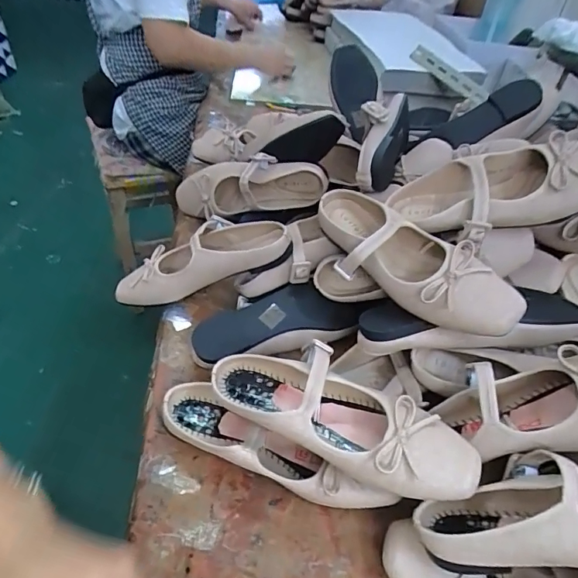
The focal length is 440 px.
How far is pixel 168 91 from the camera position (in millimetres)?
1106

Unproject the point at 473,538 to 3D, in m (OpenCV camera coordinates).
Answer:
(0.136, 0.184, 0.326)

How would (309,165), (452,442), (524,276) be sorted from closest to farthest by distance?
1. (452,442)
2. (524,276)
3. (309,165)

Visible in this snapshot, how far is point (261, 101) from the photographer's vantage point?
1107mm

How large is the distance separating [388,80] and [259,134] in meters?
0.472

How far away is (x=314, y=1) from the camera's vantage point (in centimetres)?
154.8

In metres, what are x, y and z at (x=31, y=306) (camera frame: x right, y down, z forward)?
(-0.974, 0.066, 1.673)

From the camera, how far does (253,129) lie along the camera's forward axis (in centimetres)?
70.3

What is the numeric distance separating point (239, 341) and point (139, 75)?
0.885 meters

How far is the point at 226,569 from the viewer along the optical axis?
374mm

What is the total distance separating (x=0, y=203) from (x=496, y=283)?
2.125 meters

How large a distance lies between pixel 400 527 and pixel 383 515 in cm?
2.7

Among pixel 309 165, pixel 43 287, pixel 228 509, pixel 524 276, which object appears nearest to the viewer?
pixel 228 509

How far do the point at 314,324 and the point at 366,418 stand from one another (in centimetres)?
14.5

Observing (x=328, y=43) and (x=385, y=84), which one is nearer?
(x=385, y=84)

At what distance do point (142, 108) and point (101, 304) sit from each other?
87.2cm

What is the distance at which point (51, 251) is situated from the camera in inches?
67.46

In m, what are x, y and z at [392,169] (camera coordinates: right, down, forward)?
(0.138, -0.159, 0.590)

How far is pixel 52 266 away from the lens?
1.690 m

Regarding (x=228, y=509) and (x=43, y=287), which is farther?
(x=43, y=287)

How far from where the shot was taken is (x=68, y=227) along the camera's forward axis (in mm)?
1830

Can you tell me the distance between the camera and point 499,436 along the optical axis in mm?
372
